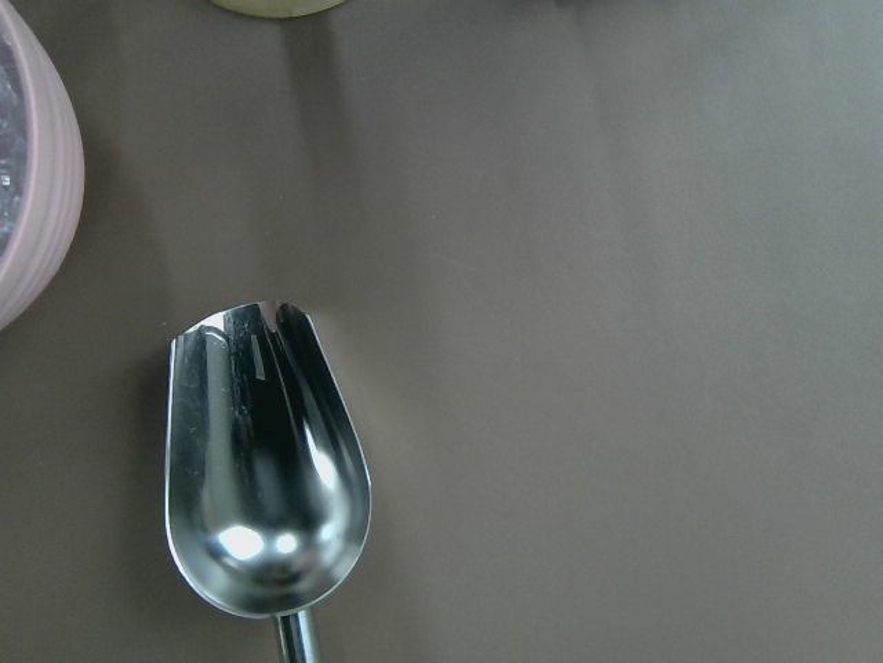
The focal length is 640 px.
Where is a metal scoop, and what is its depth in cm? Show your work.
Location: (268, 484)
Edges: (268, 303), (268, 616)
Size in the image = 616 - 303 = 313 px
Actual size ≈ 14.9 cm
Depth = focal length * actual size / size in the image = 640 * 14.9 / 313 = 30.5 cm
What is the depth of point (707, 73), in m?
0.330
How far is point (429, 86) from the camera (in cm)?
33.0
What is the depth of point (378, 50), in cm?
33.0
